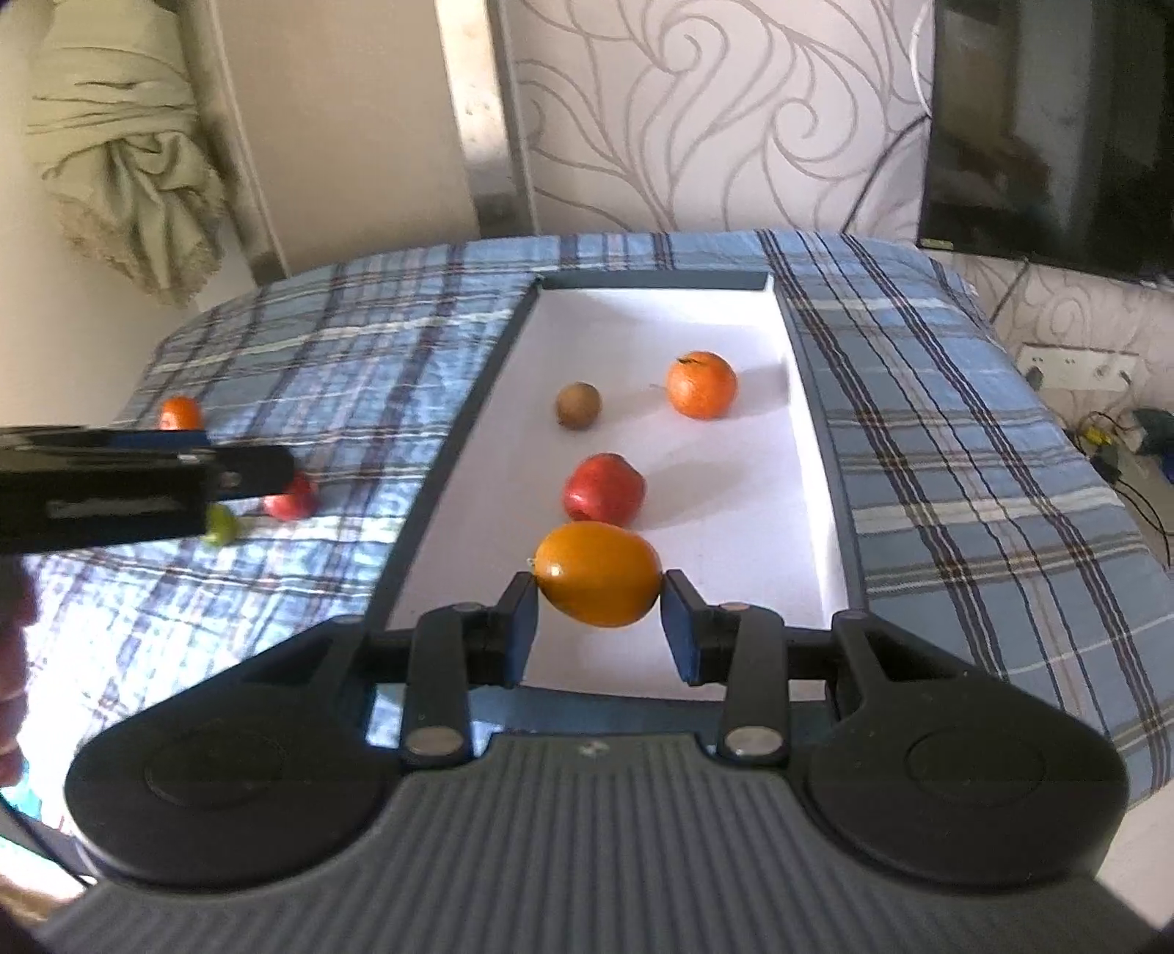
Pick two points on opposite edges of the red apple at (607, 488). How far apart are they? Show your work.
Real size ≈ 3.4 cm
Edge pixels: (565, 483), (644, 493)
Size in the image = sqrt((644 - 565)^2 + (493 - 483)^2) = 80 px
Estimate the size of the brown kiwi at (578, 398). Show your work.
Real size ≈ 2.6 cm
Edge pixels: (578, 381), (578, 429)
Size in the image = 429 - 381 = 48 px
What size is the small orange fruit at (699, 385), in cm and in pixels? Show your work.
Real size ≈ 3.8 cm
Edge pixels: (666, 385), (737, 385)
Size in the image = 737 - 666 = 71 px
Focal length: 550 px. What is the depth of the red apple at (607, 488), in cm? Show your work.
Distance from the camera = focal length * real size / size in the image = 550 * 3.4 / 80 = 23.4 cm
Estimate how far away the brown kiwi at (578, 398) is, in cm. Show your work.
Distance from the camera = focal length * real size / size in the image = 550 * 2.6 / 48 = 29.8 cm
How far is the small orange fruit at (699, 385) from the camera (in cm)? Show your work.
Distance from the camera = focal length * real size / size in the image = 550 * 3.8 / 71 = 29.4 cm
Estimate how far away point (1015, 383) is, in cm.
29.9
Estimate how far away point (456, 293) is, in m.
0.456
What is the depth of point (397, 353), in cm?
39.5
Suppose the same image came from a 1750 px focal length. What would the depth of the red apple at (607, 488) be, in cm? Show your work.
Distance from the camera = focal length * real size / size in the image = 1750 * 3.4 / 80 = 74.4 cm
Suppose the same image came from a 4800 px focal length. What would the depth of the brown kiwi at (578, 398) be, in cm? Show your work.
Distance from the camera = focal length * real size / size in the image = 4800 * 2.6 / 48 = 260.0 cm
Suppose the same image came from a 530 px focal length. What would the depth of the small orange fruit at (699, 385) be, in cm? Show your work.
Distance from the camera = focal length * real size / size in the image = 530 * 3.8 / 71 = 28.4 cm
